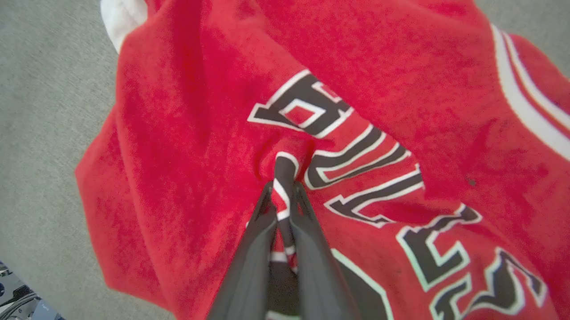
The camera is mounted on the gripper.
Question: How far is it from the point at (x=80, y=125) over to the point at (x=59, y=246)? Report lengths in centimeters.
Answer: about 7.6 cm

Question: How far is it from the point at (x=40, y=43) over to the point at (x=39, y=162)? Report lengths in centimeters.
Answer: about 7.5 cm

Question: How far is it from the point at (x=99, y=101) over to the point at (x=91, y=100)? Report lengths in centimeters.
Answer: about 0.6 cm

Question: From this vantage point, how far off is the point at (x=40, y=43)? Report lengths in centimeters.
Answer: about 12.9 cm

